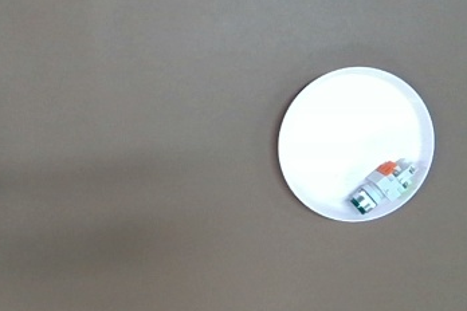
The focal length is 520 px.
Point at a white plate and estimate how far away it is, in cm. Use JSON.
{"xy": [358, 118], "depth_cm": 62.3}
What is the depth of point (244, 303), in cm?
65.5
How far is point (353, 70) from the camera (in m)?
0.607
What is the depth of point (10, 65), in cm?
62.0
